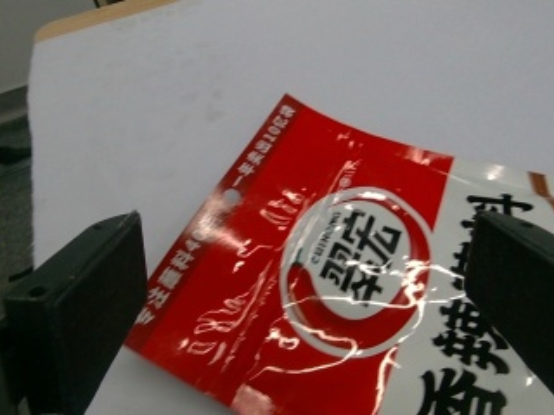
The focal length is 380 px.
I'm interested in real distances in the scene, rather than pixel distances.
distance from the spot at (106, 180) to the spot at (404, 159)? Answer: 17.3 cm
Let me know the depth of the spot at (490, 298). Answer: 9.1 cm
If I'm looking through this camera, how far away is the spot at (163, 208)? Answer: 20.7 cm
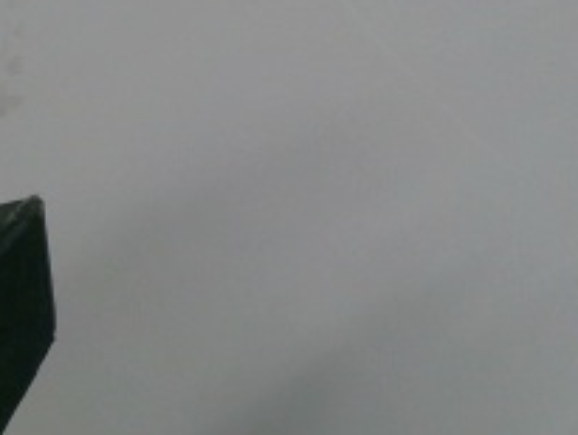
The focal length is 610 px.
distance from the spot at (438, 289) to the spot at (294, 218)? Answer: 4.6 cm
Let me know the depth of the spot at (320, 374). Answer: 15.5 cm
If I'm looking through this camera, how far away is the spot at (7, 159)? Answer: 20.6 cm
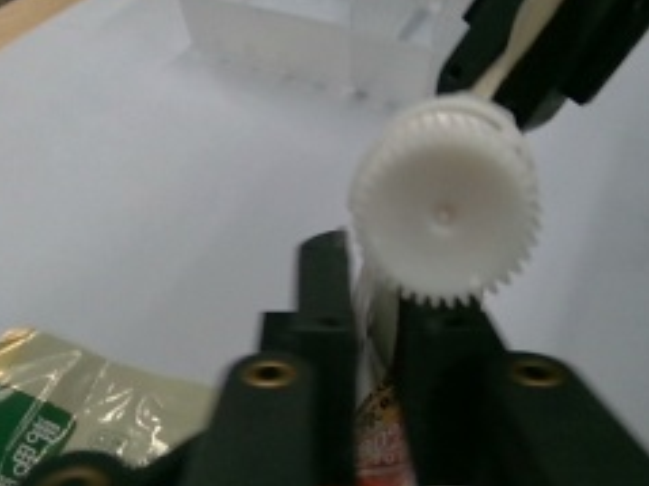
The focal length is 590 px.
distance from the spot at (430, 223) to the spot at (321, 6)? Answer: 43.1 cm
Let me know the depth of the spot at (112, 289). Answer: 28.2 cm
If I'm looking through this camera, how far away is the spot at (384, 169)? Answer: 7.4 cm
